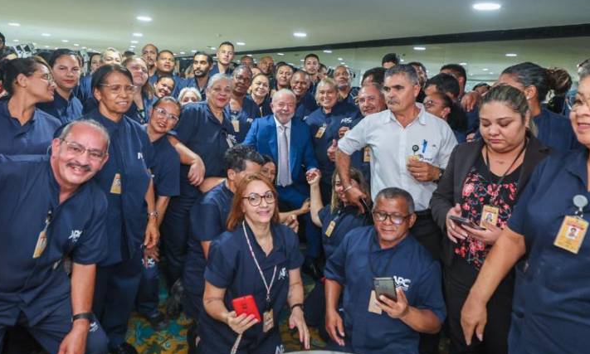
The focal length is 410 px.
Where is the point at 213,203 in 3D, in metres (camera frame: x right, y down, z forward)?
(-0.50, 0.16, 2.48)

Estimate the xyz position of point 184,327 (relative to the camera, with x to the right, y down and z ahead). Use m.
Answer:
(-0.78, 1.06, 2.90)

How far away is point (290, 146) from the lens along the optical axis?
11.9ft

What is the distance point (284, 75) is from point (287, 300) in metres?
3.17

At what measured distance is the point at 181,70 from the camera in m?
12.8

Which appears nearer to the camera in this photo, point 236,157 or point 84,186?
point 84,186

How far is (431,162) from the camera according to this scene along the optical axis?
2578 millimetres

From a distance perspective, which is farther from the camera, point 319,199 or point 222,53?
point 222,53

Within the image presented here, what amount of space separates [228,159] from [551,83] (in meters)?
2.00

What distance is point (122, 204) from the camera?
2307mm

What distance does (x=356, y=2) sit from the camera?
5145 mm

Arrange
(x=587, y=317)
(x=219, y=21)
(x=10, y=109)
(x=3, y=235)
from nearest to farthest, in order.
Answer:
(x=587, y=317) → (x=3, y=235) → (x=10, y=109) → (x=219, y=21)

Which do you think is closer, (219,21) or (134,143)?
(134,143)

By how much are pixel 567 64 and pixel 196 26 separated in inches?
275

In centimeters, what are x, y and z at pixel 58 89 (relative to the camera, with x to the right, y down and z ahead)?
(-184, -68, 302)

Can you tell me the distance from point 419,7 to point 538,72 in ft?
10.9

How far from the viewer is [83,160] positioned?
174 centimetres

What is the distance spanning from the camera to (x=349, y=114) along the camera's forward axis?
13.0 ft

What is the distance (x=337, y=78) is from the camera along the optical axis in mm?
4930

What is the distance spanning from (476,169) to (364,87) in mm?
1588

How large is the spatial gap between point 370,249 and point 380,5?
401cm

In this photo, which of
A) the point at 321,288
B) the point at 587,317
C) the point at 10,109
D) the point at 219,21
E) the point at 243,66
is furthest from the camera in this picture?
the point at 219,21

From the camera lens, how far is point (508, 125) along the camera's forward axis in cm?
191
